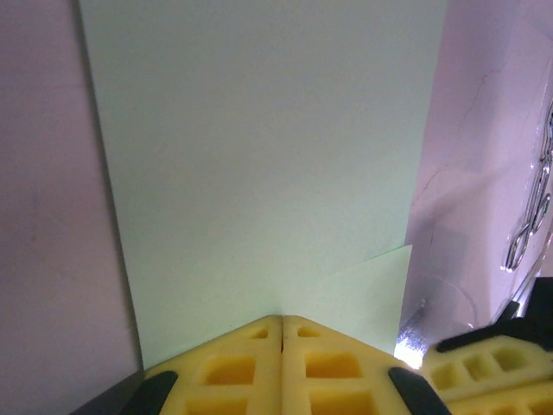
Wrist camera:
[request] Tell me if the spot at pixel column 260, row 98 is nearer to the camera than 10 centimetres. True or false?
[reply] True
[request] From where this photo was taken, how far away is the spot at pixel column 372, row 213? Reply in plain English.
[reply] The depth is 11.5 centimetres.
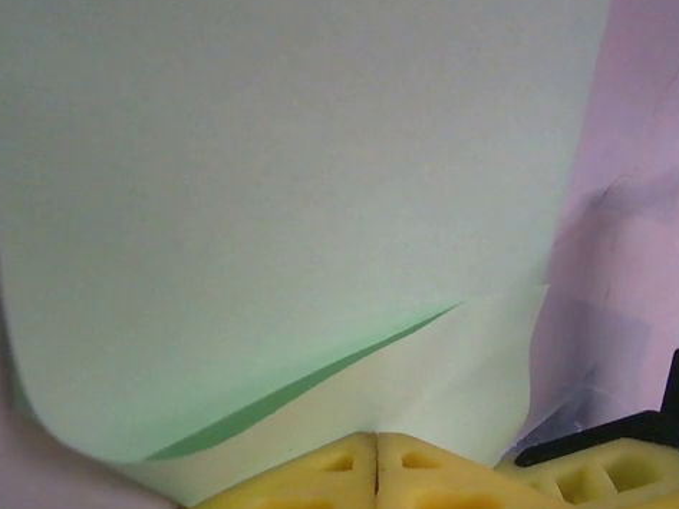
[request] Tell me if the spot at pixel column 244, row 189 is nearer to the camera than 10 centimetres. True or false?
[reply] True
[request] From where this photo was taken, how far away is the spot at pixel column 543, row 354? Reply in plain English.
[reply] The depth is 13.5 centimetres.
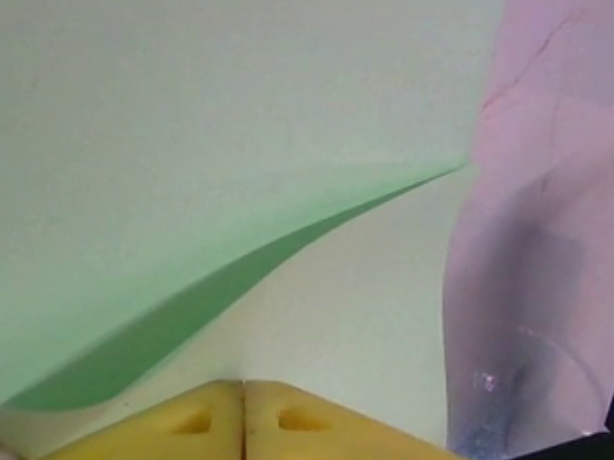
[request] Tell me if the spot at pixel column 541, row 332 is nearer to the camera than 30 centimetres. True or false?
[reply] True
[request] From where this photo was taken, how far away is the spot at pixel column 457, row 305? Reply in plain English.
[reply] The depth is 14.8 centimetres.
